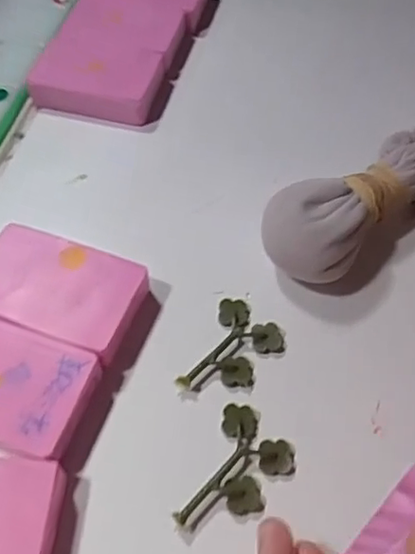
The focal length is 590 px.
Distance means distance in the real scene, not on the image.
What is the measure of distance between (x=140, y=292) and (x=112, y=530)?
0.304 ft

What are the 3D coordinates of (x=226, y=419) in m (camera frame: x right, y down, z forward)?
(0.008, 0.057, 0.241)

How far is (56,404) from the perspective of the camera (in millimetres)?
228

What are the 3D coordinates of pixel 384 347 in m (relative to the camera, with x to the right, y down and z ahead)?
(0.078, 0.031, 0.263)

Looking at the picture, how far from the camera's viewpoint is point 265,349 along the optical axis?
0.26m

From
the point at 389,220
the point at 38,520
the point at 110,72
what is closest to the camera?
the point at 38,520

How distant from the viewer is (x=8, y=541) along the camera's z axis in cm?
20.4

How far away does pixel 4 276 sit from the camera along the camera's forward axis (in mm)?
257

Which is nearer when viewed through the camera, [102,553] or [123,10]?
[102,553]

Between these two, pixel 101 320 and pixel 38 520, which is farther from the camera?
pixel 101 320

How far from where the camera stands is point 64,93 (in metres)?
0.33

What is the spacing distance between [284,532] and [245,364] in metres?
0.07

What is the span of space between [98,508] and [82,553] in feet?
0.05

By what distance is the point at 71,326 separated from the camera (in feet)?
0.81

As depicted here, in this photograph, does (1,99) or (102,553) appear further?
(1,99)

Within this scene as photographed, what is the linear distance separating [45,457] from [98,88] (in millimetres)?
197

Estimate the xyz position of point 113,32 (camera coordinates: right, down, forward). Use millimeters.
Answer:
(-56, -146, 343)

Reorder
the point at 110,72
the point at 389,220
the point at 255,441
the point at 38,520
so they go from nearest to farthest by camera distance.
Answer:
the point at 38,520 → the point at 255,441 → the point at 389,220 → the point at 110,72

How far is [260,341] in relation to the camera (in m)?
0.26

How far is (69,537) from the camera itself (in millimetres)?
220

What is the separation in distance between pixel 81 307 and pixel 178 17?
0.674 ft

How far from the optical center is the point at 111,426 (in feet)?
0.80

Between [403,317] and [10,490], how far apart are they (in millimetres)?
176
